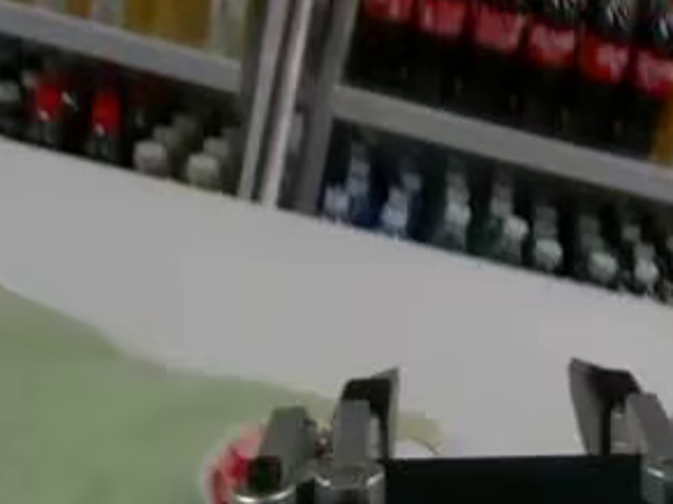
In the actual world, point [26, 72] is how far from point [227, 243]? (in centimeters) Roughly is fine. 91
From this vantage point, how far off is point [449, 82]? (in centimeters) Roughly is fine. 98
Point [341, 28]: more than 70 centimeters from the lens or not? yes
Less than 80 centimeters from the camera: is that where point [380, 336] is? yes
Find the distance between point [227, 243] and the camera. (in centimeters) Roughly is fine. 43
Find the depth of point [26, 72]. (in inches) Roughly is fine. 48
